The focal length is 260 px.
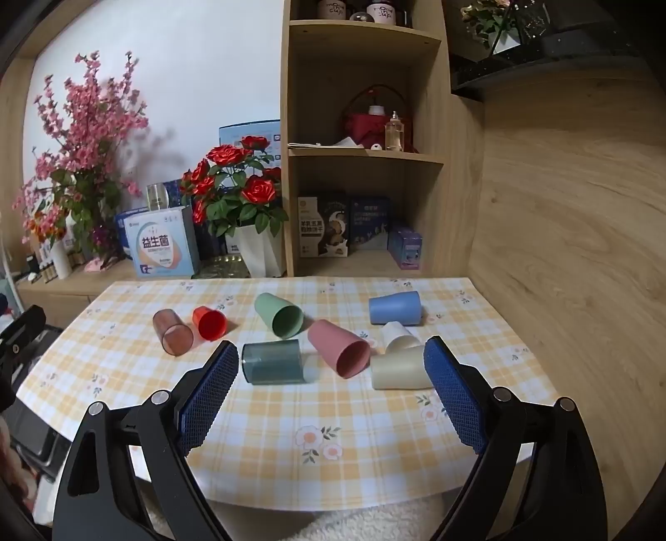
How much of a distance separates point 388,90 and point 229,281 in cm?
84.9

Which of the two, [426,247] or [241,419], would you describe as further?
[426,247]

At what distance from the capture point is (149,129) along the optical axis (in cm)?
80.8

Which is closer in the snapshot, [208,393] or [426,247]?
[208,393]

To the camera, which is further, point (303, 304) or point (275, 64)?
point (275, 64)

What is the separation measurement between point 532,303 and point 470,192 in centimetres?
36.0

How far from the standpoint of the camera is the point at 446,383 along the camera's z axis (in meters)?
0.086

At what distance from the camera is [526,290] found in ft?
1.482

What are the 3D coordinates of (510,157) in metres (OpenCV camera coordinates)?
(0.444, -0.291, 0.460)

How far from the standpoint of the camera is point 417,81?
0.640 metres

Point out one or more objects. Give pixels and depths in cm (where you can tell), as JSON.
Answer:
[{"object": "dark clear cup", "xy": [273, 361]}, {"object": "checked tablecloth", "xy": [271, 420], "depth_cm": 32.7}, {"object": "cream cup", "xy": [400, 368], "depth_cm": 35.8}, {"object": "pink cup", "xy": [339, 348], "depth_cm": 38.3}, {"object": "green cup", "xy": [279, 313]}, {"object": "red cup", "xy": [209, 323], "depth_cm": 48.3}]

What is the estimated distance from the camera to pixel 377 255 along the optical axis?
95.4 centimetres

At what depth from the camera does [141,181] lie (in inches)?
35.88

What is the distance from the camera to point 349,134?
0.763 meters

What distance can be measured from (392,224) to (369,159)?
269 mm

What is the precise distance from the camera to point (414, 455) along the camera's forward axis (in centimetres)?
26.9

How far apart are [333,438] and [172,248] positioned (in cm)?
78.0

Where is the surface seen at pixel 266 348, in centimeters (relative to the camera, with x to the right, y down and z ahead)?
(-9.7, 11.3, 38.4)
